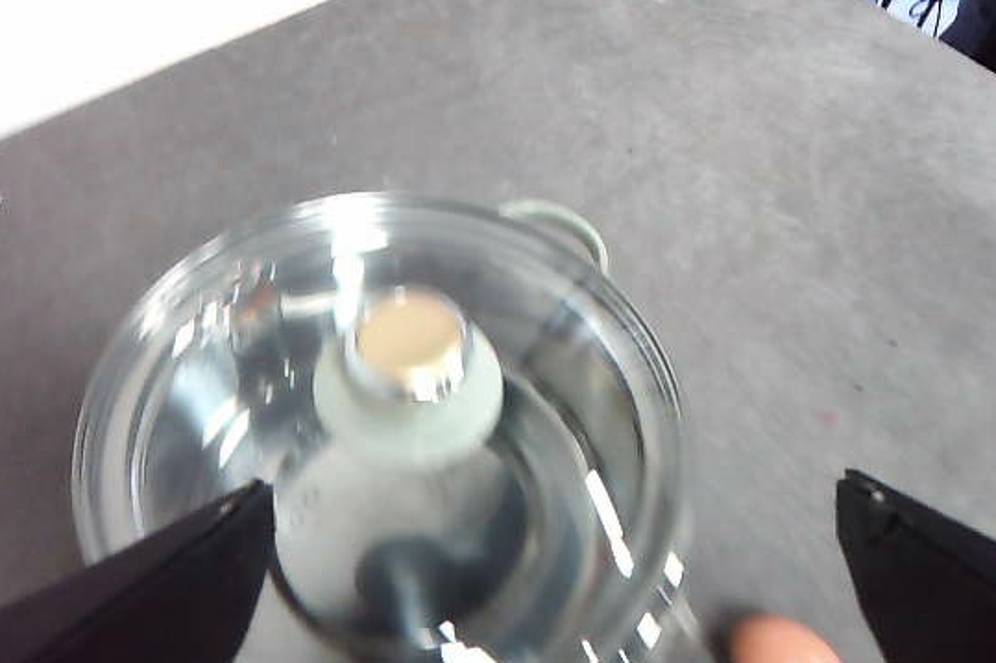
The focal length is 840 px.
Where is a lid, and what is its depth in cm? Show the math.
Location: (451, 401)
Endpoints: (74, 482), (679, 482)
Apparent size = 679 − 74 = 605 px
Real size ≈ 23.4 cm
Distance = focal length × real size / apparent size = 840 × 23.4 / 605 = 32.5 cm
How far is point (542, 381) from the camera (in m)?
0.44
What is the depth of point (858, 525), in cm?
12.5
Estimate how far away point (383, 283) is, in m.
0.42
